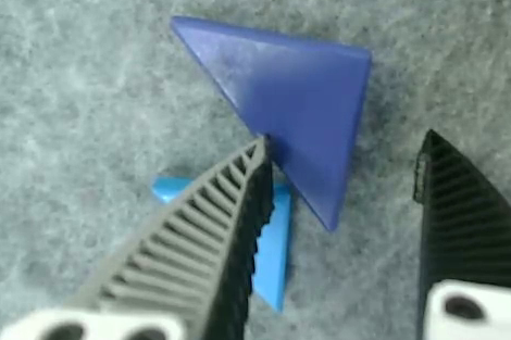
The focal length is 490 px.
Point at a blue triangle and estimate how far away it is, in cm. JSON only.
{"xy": [296, 89], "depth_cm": 10.6}
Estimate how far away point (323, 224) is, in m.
0.114
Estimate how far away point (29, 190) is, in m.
0.117
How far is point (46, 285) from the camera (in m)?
0.122
